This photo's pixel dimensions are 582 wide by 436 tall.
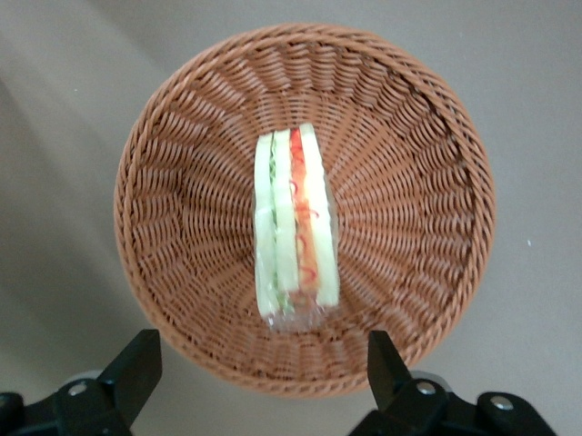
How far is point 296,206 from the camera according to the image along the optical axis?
23.7 centimetres

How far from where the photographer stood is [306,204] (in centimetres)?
23.6

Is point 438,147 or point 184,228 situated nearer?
point 438,147

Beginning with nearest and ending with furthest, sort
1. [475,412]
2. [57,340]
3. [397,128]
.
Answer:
[475,412] < [397,128] < [57,340]

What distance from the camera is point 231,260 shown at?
32.2 centimetres

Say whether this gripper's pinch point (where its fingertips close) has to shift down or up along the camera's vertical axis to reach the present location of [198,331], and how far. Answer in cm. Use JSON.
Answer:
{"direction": "down", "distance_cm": 4.2}

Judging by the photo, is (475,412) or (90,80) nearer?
(475,412)

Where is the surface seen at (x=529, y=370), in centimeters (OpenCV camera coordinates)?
(23.1, 14.4, 34.3)

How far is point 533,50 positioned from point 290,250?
0.268 meters

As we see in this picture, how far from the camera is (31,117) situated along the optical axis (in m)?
0.318

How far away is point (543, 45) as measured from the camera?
291 mm

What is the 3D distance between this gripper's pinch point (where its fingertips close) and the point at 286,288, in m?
0.045

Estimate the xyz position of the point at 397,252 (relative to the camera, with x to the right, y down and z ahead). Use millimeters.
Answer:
(93, 26, 314)

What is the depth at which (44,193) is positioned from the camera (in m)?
0.330

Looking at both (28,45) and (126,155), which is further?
(28,45)

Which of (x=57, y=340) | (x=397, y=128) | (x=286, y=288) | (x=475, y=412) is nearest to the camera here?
(x=475, y=412)

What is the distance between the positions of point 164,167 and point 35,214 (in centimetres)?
14.8

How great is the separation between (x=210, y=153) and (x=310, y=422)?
0.287 m

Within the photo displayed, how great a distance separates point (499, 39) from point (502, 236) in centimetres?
16.9

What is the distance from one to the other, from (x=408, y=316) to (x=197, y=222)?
20.4cm

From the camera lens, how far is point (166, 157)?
29.1cm

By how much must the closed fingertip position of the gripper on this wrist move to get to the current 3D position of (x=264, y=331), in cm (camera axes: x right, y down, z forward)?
(-1.5, 5.0, 16.5)

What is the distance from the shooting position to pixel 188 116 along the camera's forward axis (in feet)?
0.925

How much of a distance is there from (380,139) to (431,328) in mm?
161

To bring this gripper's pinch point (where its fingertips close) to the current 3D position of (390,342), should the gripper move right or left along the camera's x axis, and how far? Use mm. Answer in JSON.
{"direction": "right", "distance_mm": 49}

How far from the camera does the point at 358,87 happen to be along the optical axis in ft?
0.919

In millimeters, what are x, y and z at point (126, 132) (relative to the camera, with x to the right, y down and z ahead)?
(-151, -82, 317)
